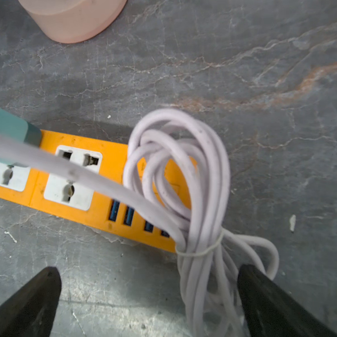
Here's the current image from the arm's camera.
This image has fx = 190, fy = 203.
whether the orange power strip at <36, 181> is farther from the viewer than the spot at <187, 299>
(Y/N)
Y
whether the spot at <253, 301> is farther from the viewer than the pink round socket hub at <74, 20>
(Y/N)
N
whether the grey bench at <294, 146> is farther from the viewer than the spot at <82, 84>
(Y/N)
N
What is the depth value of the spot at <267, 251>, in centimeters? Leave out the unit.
12.0
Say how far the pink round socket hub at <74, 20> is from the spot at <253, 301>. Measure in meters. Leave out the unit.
0.211
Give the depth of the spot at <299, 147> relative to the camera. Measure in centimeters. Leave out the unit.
12.9
